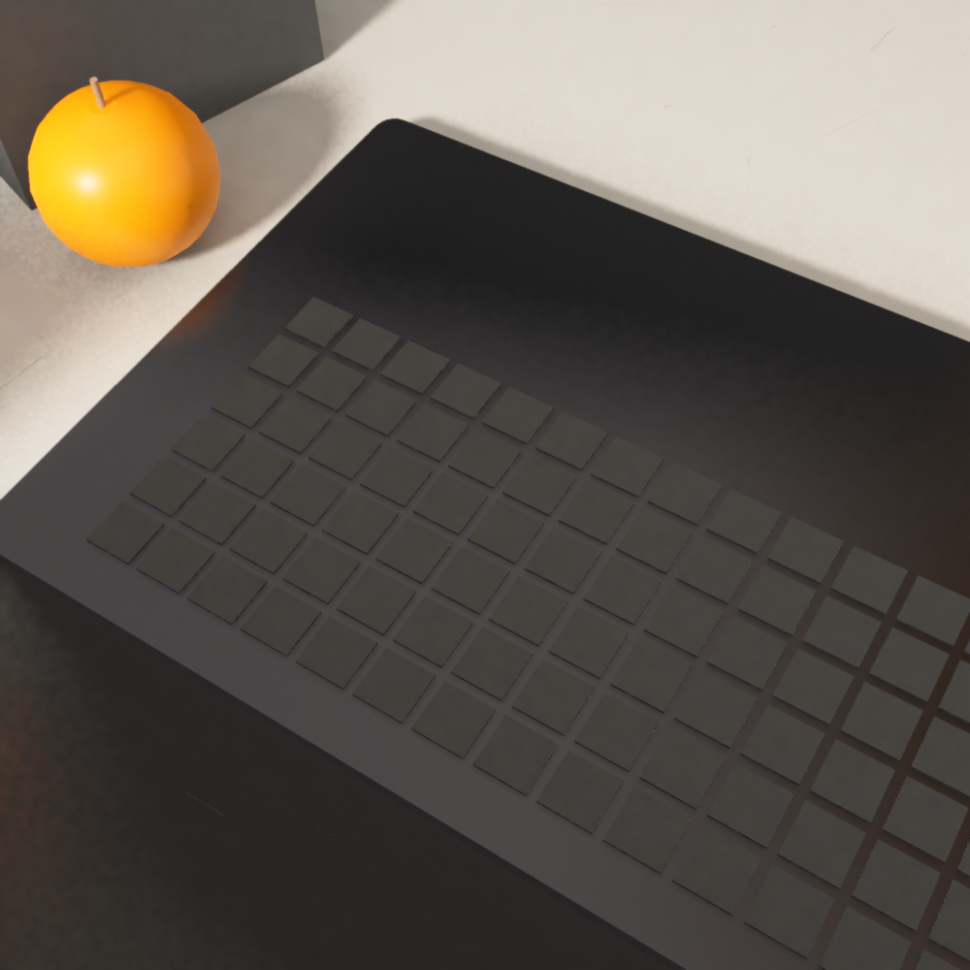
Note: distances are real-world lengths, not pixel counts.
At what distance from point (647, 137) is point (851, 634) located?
22.4cm

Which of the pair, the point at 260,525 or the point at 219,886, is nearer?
the point at 219,886

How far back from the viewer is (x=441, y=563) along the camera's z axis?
0.362 metres

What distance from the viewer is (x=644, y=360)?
402mm

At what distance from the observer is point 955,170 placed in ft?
1.527

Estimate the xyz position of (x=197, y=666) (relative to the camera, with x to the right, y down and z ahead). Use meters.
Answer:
(-0.078, 0.049, 0.345)

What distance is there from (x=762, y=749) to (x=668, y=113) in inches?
10.50

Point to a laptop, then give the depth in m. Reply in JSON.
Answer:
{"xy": [495, 607], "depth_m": 0.353}

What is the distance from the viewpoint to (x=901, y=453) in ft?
1.241

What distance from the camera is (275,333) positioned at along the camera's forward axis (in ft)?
1.360

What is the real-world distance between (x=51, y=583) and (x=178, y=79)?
21.1cm

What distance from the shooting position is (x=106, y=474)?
38.4cm

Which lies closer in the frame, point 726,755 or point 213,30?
point 726,755

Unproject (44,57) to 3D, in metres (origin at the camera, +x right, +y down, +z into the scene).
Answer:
(-0.150, -0.145, 0.433)

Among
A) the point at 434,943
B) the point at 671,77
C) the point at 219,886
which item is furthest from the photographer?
the point at 671,77

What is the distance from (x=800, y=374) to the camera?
39.7 centimetres

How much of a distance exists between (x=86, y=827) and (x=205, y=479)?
193 millimetres

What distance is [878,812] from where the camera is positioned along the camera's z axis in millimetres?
316
